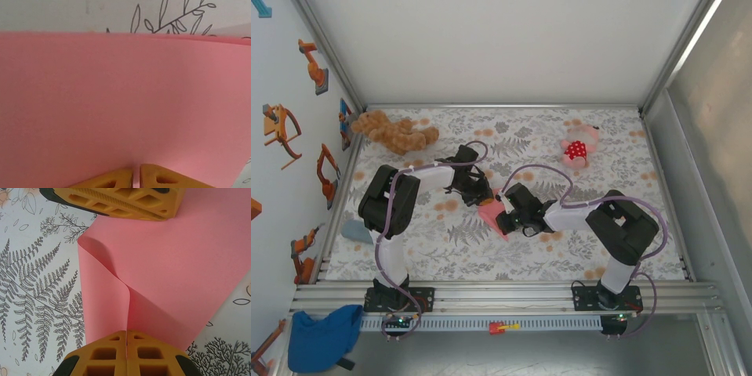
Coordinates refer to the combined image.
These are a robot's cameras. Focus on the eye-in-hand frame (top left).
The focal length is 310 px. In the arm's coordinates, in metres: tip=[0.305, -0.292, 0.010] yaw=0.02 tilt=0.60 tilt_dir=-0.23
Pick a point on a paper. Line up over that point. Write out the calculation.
Paper: at (117, 105)
Where the gripper would land: (132, 177)
Error right in the image ≈ -0.006 m
Error up in the image ≈ 0.034 m
Image right, in the arm's axes = (cos(yaw), sin(yaw)) = (cos(0.02), sin(0.02)) = (1.000, 0.020)
Image up, in the arm's axes = (-sin(yaw), cos(yaw)) = (-0.020, 1.000)
Move = error right · image right + error up · image up = -0.006 · (1.000, 0.020) + 0.034 · (-0.020, 1.000) = (-0.007, 0.034) m
Target = tip + move = (0.305, -0.292) + (-0.007, 0.034) = (0.298, -0.258) m
Length of the move = √((-0.007)² + 0.034²) = 0.035 m
Lined up before moving (within 0.02 m)? 0.035 ≥ 0.02, so no
